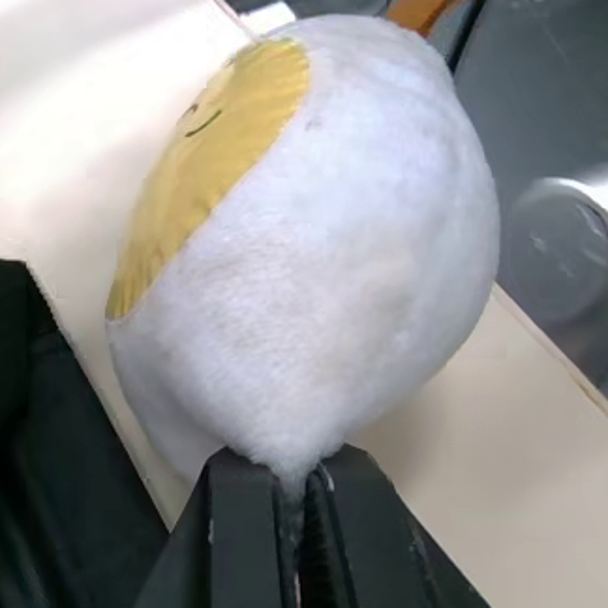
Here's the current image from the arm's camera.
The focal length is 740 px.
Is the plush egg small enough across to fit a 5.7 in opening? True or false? True
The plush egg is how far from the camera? 3.4 in
